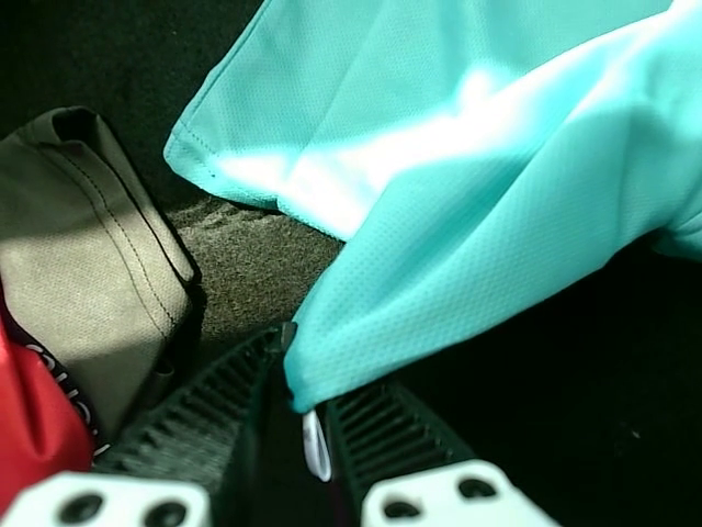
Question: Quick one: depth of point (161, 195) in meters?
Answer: 0.218

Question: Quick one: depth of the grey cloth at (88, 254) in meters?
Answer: 0.210

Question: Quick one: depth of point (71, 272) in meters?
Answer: 0.209

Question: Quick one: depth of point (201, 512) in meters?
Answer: 0.071

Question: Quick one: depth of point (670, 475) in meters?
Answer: 0.199

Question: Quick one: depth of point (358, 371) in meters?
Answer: 0.111

